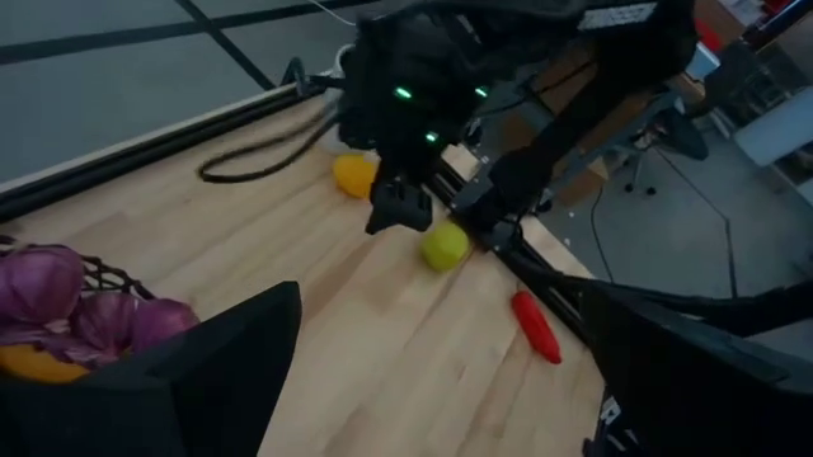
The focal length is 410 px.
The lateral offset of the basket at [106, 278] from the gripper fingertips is 27.3 centimetres left.
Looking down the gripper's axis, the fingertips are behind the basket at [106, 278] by 22.0 centimetres.
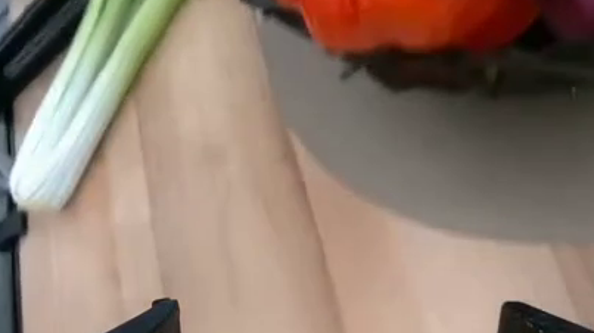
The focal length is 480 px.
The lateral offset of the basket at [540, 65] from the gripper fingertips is 5.9 centimetres right.
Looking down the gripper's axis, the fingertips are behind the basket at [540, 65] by 5.2 centimetres.
